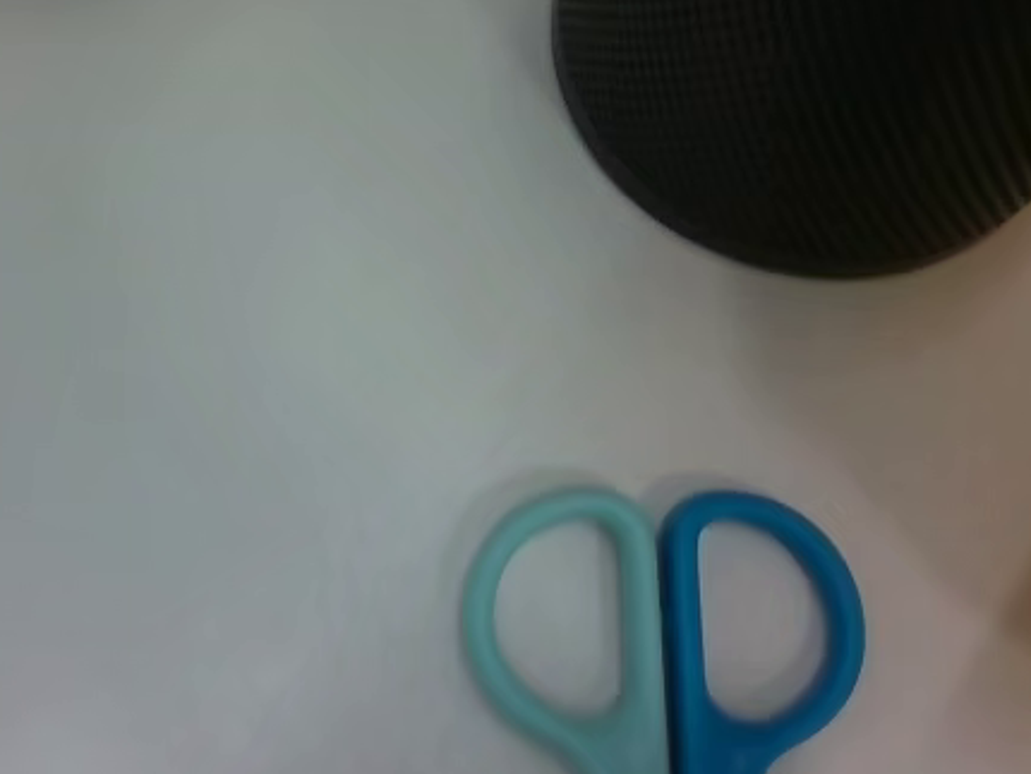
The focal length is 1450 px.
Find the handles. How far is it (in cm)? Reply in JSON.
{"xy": [677, 636], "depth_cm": 19.3}
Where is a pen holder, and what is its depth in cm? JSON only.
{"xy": [825, 3], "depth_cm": 15.0}
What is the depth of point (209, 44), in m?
0.222
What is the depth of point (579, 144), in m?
0.217
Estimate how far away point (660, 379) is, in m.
0.206
